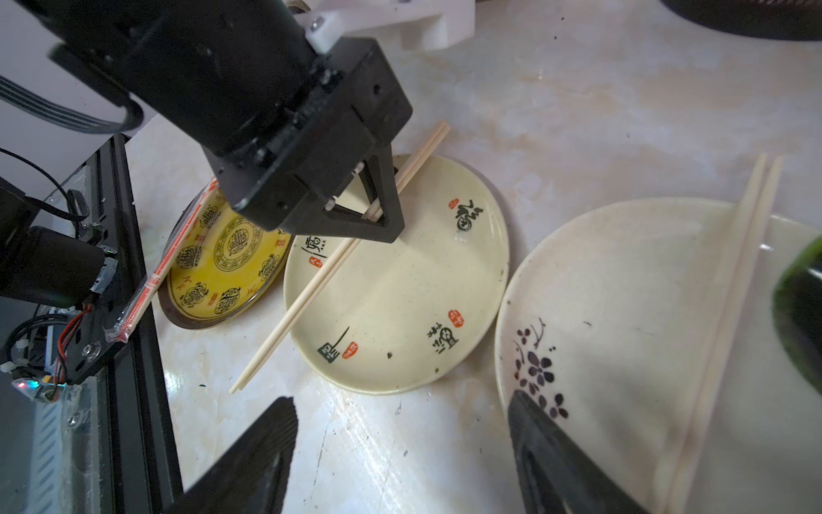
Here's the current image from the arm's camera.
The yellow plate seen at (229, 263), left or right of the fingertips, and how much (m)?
left: 0.153 meters
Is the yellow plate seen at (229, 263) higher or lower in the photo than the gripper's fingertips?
higher
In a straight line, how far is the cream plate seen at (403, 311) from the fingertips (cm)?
8.7 centimeters
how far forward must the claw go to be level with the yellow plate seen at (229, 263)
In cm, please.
15.9 centimeters
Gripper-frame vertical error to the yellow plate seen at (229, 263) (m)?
down: 0.038 meters
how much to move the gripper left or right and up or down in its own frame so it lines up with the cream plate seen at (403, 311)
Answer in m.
right: 0.001 meters, down: 0.027 meters
